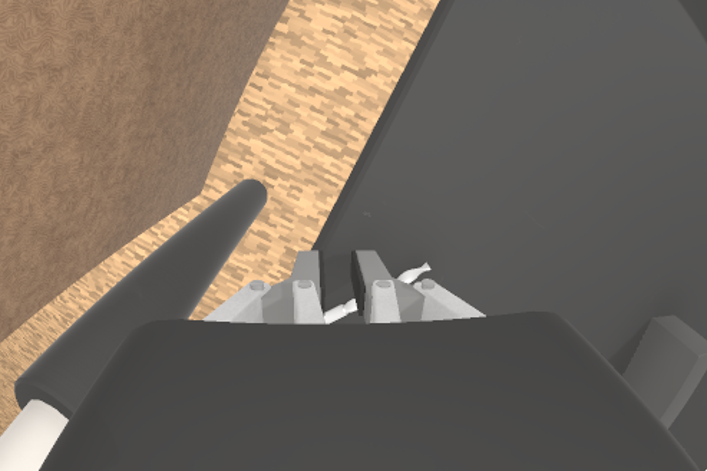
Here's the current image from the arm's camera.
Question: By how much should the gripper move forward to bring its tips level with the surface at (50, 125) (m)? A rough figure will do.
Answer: Looks like 0.12 m.

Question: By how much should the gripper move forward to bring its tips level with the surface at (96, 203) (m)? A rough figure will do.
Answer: Looks like 0.24 m.

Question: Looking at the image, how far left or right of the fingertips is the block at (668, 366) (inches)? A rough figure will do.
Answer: 9 in to the right, roughly.

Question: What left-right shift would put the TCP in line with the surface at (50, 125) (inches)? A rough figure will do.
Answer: About 9 in to the left, I think.

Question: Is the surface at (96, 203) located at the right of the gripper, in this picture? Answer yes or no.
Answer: no

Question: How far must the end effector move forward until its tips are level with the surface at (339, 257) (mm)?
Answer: It's 5 mm.

